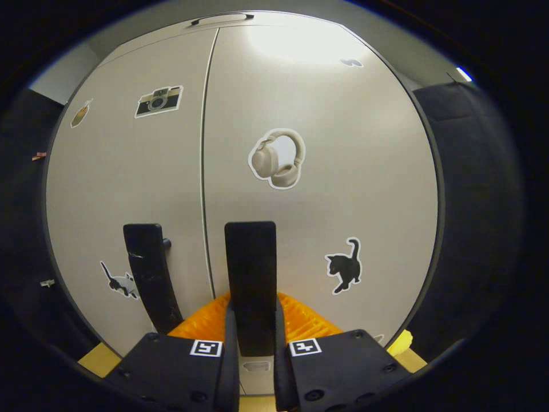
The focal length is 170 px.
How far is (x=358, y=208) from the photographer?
170 millimetres

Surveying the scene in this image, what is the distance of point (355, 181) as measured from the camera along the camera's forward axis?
168mm

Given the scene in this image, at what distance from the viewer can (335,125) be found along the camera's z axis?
0.16m

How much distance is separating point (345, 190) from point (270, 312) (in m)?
0.14

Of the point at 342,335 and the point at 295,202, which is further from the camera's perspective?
the point at 295,202

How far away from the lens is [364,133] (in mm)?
169

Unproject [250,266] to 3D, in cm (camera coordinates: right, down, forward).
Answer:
(-1.6, 4.8, 11.3)

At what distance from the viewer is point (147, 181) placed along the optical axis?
0.13 m

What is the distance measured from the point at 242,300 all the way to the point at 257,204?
0.298 feet

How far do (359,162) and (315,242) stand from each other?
0.362ft

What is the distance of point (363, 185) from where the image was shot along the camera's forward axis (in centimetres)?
17.0

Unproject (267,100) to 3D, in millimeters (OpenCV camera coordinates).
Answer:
(-2, -123, 144)

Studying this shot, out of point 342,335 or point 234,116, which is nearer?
point 342,335

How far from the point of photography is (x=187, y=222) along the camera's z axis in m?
0.14

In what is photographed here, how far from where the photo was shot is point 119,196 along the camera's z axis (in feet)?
0.41

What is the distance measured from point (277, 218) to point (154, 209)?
116 mm

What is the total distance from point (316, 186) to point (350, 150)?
66 mm

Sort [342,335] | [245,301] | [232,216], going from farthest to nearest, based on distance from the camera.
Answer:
[232,216], [245,301], [342,335]

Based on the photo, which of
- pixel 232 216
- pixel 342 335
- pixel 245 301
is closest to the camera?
pixel 342 335

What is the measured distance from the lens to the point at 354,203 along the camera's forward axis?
0.553ft

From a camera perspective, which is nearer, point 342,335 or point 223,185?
point 342,335

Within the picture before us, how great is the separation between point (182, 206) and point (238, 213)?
0.168ft

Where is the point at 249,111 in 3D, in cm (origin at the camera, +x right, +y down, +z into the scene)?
(-2.1, -10.5, 14.2)
